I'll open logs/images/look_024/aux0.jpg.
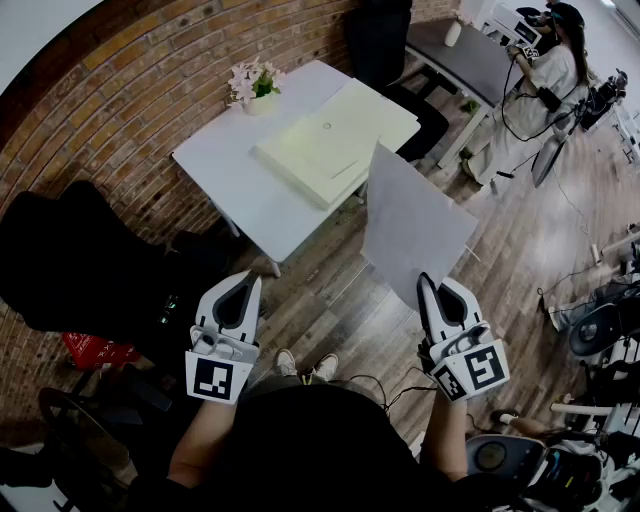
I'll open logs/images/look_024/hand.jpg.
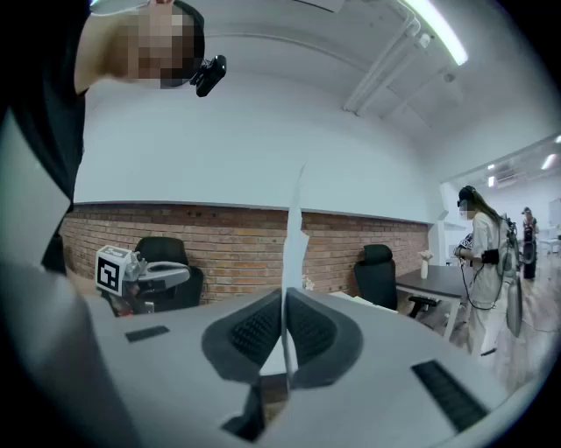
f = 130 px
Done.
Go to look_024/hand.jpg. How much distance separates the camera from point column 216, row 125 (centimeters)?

87.5

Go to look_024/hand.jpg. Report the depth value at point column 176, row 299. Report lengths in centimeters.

63.3

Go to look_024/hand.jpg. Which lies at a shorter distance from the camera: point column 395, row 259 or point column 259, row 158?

point column 259, row 158

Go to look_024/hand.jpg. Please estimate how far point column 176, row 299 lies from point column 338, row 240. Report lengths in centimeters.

131.8

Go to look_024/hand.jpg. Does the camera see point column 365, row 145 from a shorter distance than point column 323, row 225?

No

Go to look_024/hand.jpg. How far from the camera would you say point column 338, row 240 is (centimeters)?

112.5

